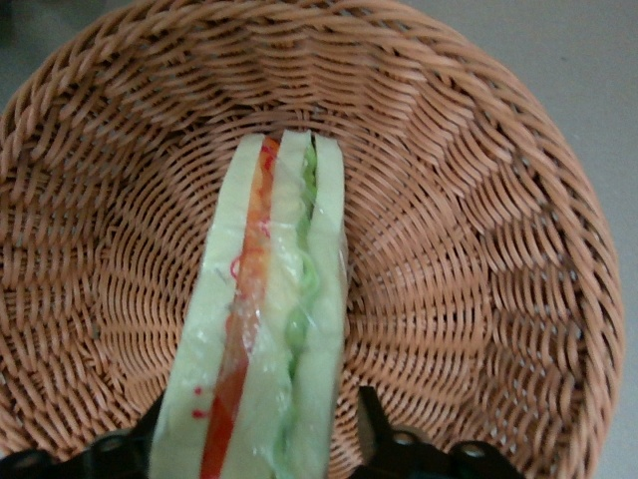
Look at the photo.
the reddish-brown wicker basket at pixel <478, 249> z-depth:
0.183 meters
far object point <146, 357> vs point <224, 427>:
point <146, 357>
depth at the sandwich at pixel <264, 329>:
0.121 meters
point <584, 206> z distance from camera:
0.142 meters
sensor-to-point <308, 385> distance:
0.121 meters
